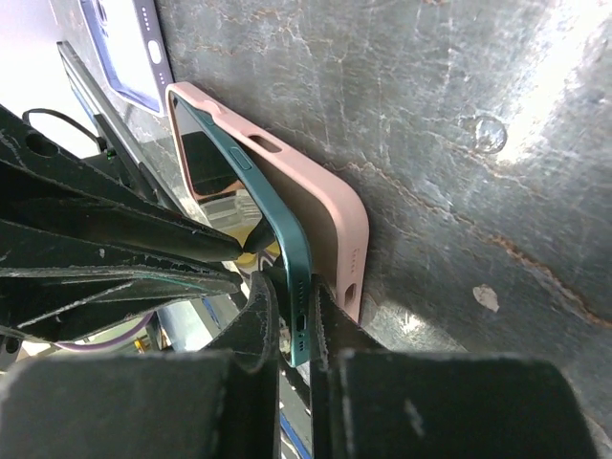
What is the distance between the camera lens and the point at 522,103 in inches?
2.79

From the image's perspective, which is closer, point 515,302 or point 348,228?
point 515,302

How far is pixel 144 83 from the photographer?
0.257 m

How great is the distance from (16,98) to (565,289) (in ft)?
2.529

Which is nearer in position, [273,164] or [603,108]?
[603,108]

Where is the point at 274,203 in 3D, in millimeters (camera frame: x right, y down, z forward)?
(-9, -9, 120)

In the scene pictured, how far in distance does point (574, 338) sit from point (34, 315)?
16.8cm

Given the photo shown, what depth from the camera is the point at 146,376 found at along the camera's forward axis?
34 mm

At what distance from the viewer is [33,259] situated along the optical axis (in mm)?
111

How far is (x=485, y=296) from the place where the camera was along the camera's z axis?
3.71 inches

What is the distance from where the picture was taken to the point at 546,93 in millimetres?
67

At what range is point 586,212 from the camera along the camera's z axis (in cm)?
6.9

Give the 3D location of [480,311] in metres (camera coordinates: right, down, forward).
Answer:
(0.046, 0.021, 0.097)

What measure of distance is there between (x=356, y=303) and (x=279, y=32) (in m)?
0.096

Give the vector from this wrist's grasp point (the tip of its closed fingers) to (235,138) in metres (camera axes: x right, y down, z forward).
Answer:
(-0.026, -0.058, 0.002)

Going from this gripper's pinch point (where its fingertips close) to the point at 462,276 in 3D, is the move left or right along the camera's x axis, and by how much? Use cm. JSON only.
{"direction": "right", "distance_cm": 4.4}

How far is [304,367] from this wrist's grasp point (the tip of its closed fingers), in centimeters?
8.9

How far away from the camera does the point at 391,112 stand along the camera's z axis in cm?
9.7

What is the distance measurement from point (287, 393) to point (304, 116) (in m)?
0.199

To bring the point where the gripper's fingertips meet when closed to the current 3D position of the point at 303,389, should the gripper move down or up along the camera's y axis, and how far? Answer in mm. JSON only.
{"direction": "down", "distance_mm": 80}

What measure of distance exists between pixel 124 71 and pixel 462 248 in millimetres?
293

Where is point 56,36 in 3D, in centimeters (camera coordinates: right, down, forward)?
(-38.8, -30.4, 58.2)

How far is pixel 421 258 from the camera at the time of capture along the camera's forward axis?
0.108 metres

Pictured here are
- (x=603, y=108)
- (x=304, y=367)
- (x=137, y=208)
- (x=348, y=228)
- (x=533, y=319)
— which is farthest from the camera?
(x=304, y=367)

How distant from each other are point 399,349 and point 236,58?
5.08 inches

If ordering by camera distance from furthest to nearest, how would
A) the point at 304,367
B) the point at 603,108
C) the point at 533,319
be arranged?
the point at 304,367 → the point at 533,319 → the point at 603,108

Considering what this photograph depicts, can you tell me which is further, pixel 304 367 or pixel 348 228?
pixel 304 367
